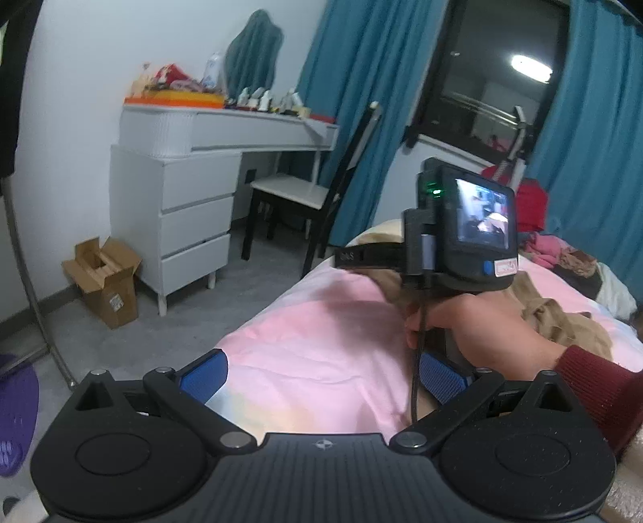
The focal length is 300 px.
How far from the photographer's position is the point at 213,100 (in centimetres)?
81.9

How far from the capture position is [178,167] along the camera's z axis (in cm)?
77.6

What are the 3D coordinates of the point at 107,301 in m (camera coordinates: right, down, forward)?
(-0.751, 0.071, 0.843)

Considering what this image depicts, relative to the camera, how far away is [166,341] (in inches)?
38.33

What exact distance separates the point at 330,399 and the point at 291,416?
3.5 cm

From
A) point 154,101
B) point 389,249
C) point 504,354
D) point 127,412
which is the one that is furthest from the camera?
point 154,101

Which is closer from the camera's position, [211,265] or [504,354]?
[504,354]

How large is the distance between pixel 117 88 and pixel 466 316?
3.915 ft

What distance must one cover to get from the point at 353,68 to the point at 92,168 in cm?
149.3

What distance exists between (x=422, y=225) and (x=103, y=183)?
3.836 feet

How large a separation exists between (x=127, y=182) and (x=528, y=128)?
151.9cm

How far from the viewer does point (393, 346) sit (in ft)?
0.93

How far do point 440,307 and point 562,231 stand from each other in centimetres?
169.5

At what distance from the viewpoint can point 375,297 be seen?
0.36 m

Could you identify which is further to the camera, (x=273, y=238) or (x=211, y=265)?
(x=273, y=238)

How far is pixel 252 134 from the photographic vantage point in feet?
3.31

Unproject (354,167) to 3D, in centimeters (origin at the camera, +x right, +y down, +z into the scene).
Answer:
(15.8, -59.9, 151.4)

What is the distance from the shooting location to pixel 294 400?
0.21 m

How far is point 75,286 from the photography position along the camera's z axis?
3.101 feet

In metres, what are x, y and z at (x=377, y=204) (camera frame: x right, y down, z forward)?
(0.328, -0.466, 1.788)

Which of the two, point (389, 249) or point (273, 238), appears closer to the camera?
point (389, 249)

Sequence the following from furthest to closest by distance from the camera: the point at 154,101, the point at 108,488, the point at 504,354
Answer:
the point at 154,101
the point at 504,354
the point at 108,488

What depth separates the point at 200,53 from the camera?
0.90 meters
